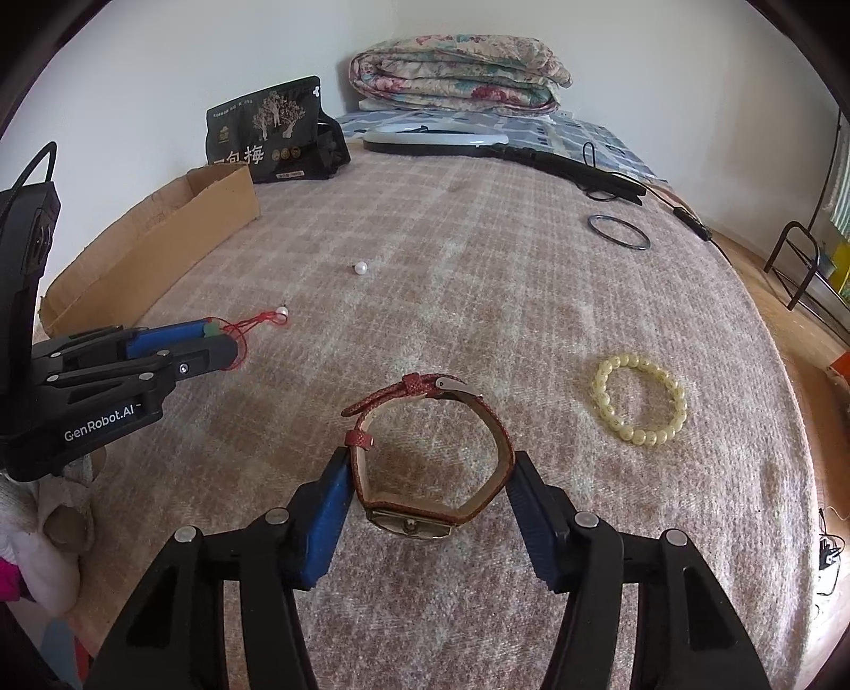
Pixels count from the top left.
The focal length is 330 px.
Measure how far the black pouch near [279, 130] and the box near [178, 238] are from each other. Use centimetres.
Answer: 23.3 cm
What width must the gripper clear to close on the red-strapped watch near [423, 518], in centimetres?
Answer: 5.5 cm
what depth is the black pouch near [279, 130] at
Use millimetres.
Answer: 320 mm
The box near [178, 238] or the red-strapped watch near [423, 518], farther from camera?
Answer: the box
